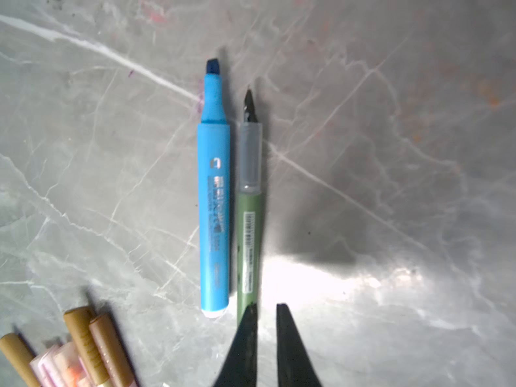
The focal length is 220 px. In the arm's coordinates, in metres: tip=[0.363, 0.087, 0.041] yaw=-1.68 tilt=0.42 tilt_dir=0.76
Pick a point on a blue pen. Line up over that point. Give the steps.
Blue pen: at (214, 134)
Where the gripper would land: (279, 277)
Error right in the image ≈ -0.027 m
Error up in the image ≈ 0.071 m
Image right, in the arm's axes = (cos(yaw), sin(yaw)) = (cos(-1.68), sin(-1.68)) = (-0.109, -0.994)
Image up, in the arm's axes = (-sin(yaw), cos(yaw)) = (0.994, -0.109)
Move = error right × image right + error up × image up = -0.027 × (-0.109, -0.994) + 0.071 × (0.994, -0.109) = (0.074, 0.019) m
Target = tip + move = (0.363, 0.087) + (0.074, 0.019) = (0.437, 0.106) m
Length of the move = √(0.074² + 0.019²) = 0.076 m
Lined up before the move (within 0.02 m)? 0.076 ≥ 0.02, so no
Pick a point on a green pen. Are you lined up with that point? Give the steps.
Green pen: at (249, 198)
Where the gripper would land: (279, 277)
Error right in the image ≈ -0.014 m
Error up in the image ≈ 0.043 m
Image right, in the arm's axes = (cos(yaw), sin(yaw)) = (cos(-1.68), sin(-1.68)) = (-0.109, -0.994)
Image up, in the arm's axes = (-sin(yaw), cos(yaw)) = (0.994, -0.109)
Move = error right × image right + error up × image up = -0.014 × (-0.109, -0.994) + 0.043 × (0.994, -0.109) = (0.044, 0.009) m
Target = tip + move = (0.363, 0.087) + (0.044, 0.009) = (0.407, 0.096) m
Length of the move = √(0.044² + 0.009²) = 0.045 m
Lined up (within 0.02 m)? 0.045 ≥ 0.02, so no
